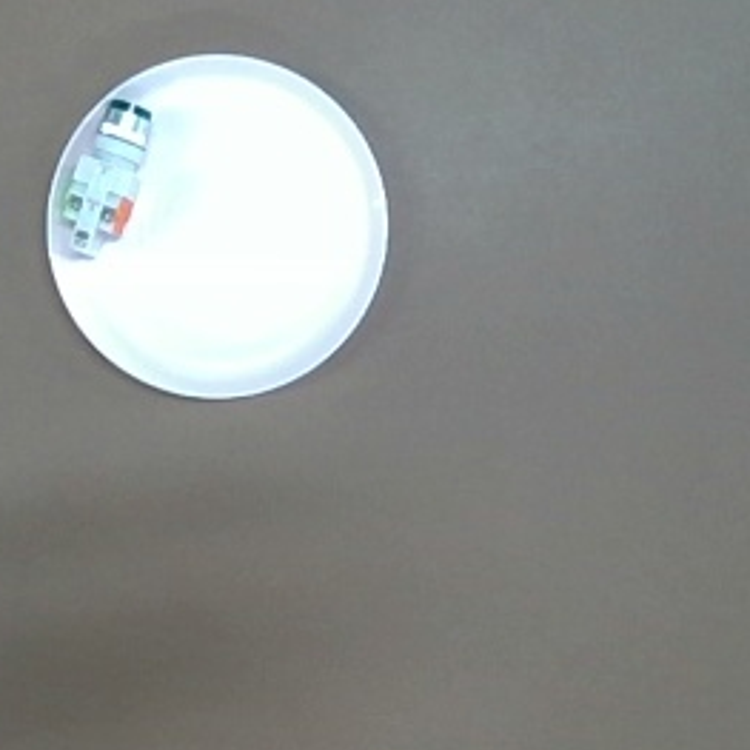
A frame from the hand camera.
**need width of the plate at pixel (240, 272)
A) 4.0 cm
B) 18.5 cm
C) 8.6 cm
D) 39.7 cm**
B

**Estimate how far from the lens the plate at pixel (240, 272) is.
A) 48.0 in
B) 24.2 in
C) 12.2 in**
B

